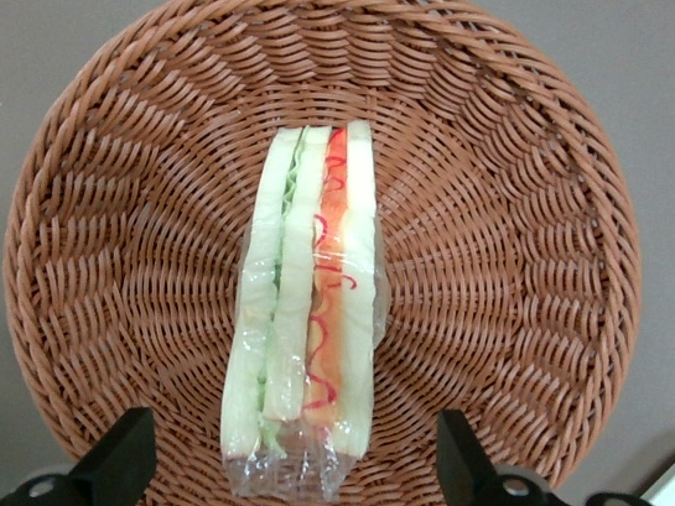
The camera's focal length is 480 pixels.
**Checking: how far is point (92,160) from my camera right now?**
0.23 m.

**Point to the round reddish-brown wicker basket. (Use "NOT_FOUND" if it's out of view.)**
(519,244)

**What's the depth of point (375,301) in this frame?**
0.18 m.

